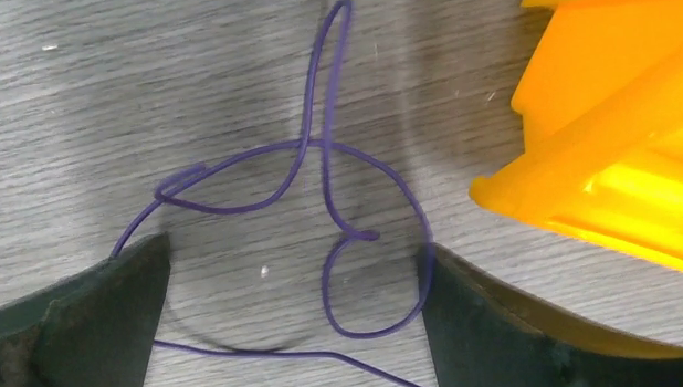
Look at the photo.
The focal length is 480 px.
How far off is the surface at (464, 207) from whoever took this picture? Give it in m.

About 0.151 m

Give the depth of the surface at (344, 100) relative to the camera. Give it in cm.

About 13.8 cm

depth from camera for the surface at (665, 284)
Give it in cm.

About 16.4 cm

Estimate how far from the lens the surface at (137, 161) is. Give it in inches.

About 5.5 in

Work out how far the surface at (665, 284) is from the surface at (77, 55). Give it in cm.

About 19.6 cm

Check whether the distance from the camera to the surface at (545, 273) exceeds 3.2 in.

Yep

